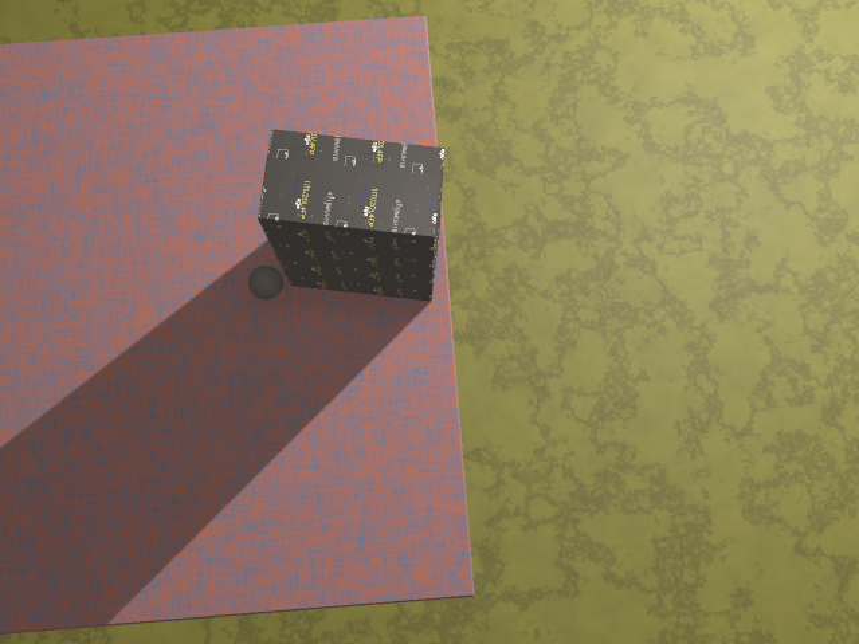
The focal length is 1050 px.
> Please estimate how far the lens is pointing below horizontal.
78°.
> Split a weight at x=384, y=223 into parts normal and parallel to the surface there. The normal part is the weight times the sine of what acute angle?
90°.
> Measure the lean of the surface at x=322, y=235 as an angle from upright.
0°.
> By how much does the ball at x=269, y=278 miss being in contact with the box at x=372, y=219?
0.6 cm.
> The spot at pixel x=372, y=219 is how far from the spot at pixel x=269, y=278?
23.4 cm.
